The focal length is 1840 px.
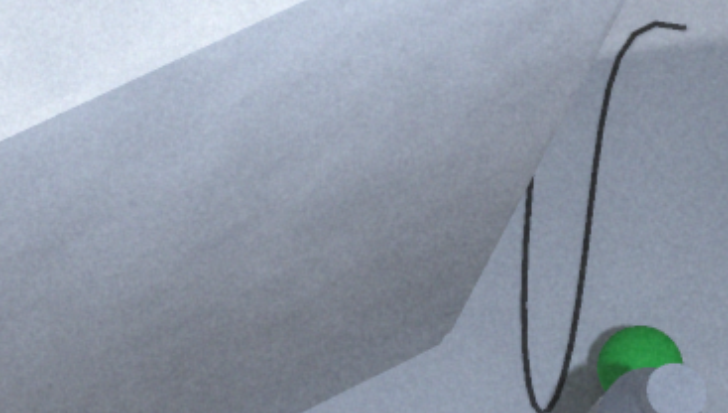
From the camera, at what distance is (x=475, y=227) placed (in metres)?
0.89

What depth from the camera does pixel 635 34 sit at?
118.5cm

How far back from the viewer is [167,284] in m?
0.72

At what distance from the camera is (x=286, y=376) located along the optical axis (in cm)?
97.0

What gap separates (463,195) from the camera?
0.82 metres

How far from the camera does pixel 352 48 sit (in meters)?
0.59

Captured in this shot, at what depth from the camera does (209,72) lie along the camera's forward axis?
0.55m
